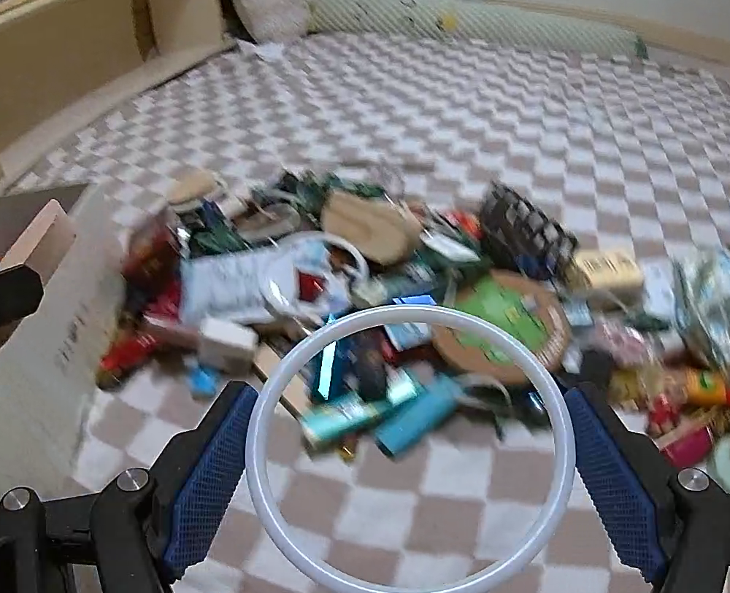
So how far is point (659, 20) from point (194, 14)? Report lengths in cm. 123.9 cm.
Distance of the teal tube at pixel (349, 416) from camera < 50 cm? Yep.
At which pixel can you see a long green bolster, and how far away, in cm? (466, 19), 96.3 cm
